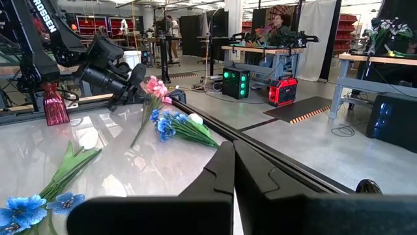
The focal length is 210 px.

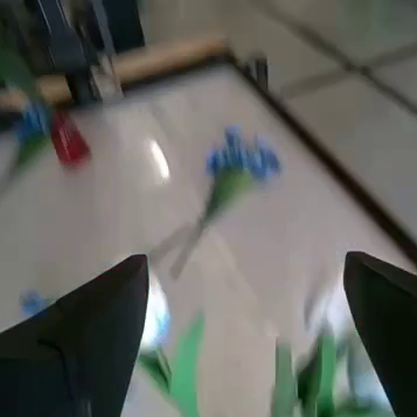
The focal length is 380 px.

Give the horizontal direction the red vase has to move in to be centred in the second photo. right
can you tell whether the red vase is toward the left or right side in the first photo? left
